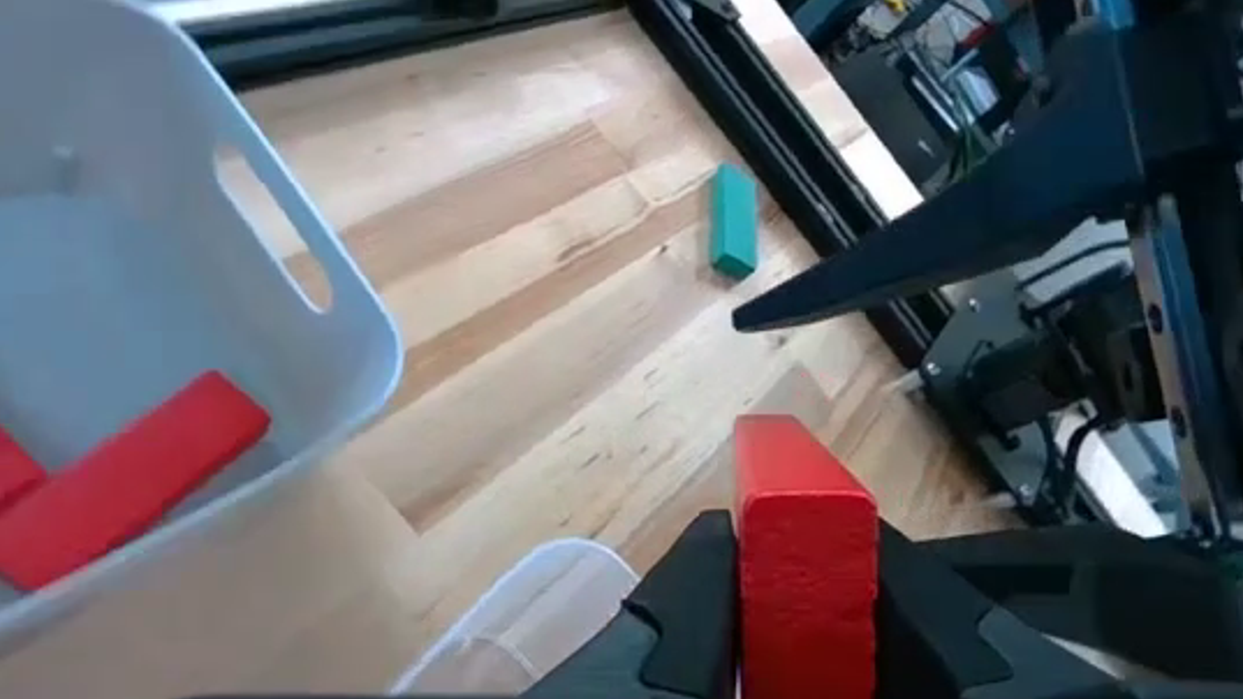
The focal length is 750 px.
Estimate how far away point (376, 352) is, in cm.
21.7
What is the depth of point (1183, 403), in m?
0.152
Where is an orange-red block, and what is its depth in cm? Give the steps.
Pixel: (806, 510)
Endpoints: (741, 584), (876, 584)
Size in pixels = 876 - 741 = 135 px
Actual size ≈ 1.4 cm
Depth = focal length × actual size / size in pixels = 750 × 1.4 / 135 = 7.8 cm
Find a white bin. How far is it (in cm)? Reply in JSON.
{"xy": [140, 295], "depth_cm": 24.4}
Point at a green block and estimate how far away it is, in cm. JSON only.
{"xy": [734, 193], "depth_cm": 45.6}
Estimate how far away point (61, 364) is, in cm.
22.5
